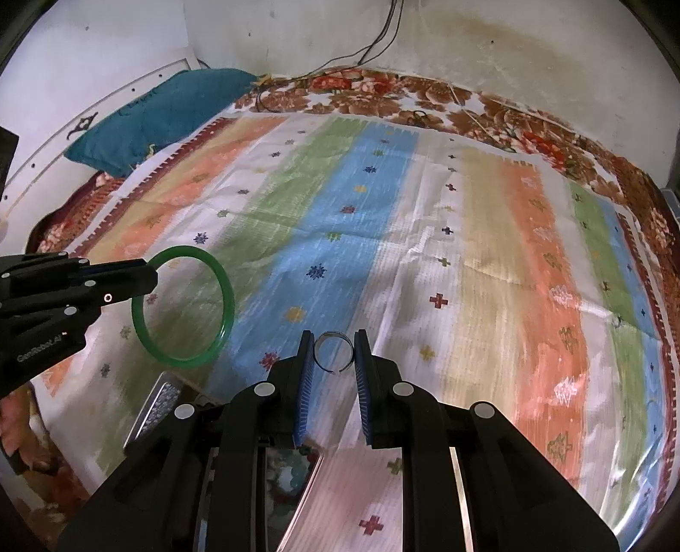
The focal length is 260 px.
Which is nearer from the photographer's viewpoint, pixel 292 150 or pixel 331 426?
pixel 331 426

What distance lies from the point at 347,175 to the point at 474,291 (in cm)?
27.8

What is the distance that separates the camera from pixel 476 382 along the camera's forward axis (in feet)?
0.72

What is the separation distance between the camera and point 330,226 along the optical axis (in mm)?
354

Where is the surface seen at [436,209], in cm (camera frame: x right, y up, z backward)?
(14.4, 9.9, -36.5)

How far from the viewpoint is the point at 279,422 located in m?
0.07

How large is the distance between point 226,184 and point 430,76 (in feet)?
2.38

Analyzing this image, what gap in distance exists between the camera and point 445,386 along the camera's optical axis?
0.720 ft

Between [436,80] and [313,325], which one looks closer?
[313,325]

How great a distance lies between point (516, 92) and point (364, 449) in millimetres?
987

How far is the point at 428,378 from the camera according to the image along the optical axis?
0.740ft

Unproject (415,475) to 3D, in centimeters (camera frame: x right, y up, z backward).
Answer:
(1.7, -4.4, -4.4)

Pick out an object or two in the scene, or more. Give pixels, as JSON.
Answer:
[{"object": "small silver open ring", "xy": [334, 353]}]

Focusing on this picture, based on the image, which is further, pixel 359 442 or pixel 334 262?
pixel 334 262

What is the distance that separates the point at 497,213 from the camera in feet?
1.19

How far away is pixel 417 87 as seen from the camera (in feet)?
2.12

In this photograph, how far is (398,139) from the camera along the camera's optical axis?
20.02 inches

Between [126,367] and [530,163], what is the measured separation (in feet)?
2.77
